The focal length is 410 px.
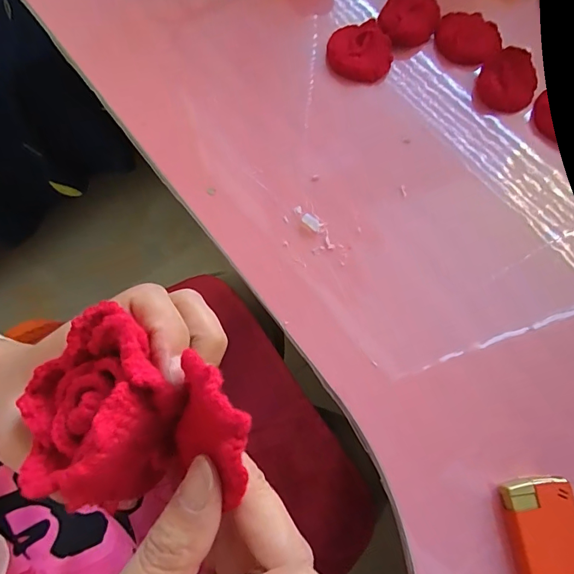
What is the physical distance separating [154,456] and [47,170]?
0.928m

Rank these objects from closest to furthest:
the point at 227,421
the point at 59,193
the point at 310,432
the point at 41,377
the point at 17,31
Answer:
the point at 227,421
the point at 41,377
the point at 310,432
the point at 17,31
the point at 59,193

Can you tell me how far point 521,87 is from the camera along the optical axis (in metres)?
0.317

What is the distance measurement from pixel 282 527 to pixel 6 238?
1029mm

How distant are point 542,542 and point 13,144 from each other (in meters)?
0.993

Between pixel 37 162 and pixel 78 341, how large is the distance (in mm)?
869

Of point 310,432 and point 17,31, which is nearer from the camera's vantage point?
point 310,432

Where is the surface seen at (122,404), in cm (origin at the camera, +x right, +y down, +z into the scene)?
(-5.5, 3.9, 13.7)

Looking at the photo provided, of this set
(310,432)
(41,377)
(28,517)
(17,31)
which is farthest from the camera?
(17,31)

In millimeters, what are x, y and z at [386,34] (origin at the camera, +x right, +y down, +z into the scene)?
(80, -204, 333)

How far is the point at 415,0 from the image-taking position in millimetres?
333

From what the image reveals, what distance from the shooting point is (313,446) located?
19.88 inches

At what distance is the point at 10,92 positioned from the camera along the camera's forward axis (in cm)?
75.9

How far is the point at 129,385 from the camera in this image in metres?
0.141

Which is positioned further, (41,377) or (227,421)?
(41,377)

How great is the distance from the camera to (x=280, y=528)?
135 millimetres

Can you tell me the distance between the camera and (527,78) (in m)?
0.318

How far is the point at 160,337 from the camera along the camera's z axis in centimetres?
16.2

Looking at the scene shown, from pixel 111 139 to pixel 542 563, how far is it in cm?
99.2

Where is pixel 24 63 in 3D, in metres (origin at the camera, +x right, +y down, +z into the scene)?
(-0.478, -0.407, 0.751)

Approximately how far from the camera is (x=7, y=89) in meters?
0.754

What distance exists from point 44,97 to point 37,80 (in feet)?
0.105
